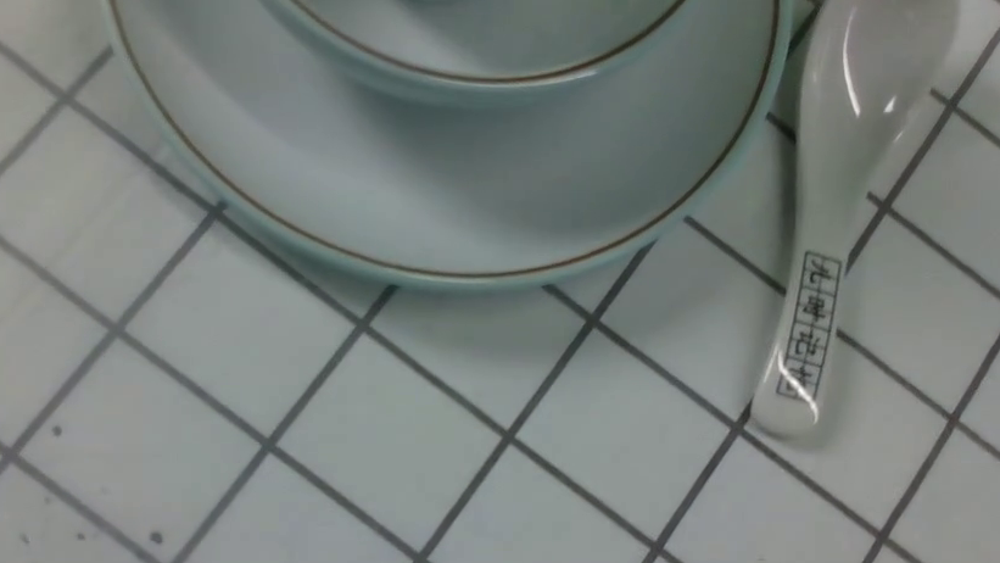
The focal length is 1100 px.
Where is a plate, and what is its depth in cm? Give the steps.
Location: (439, 198)
Opposite edges: (160, 123), (760, 123)
Apparent size = 760 - 160 = 600 px
Real size ~ 15.2 cm
Depth = focal length * real size / apparent size = 1100 * 15.2 / 600 = 27.9 cm
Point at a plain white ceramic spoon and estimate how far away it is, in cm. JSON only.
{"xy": [882, 33], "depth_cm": 29.6}
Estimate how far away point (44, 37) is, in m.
0.286
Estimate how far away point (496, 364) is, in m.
0.288
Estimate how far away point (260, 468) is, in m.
0.275
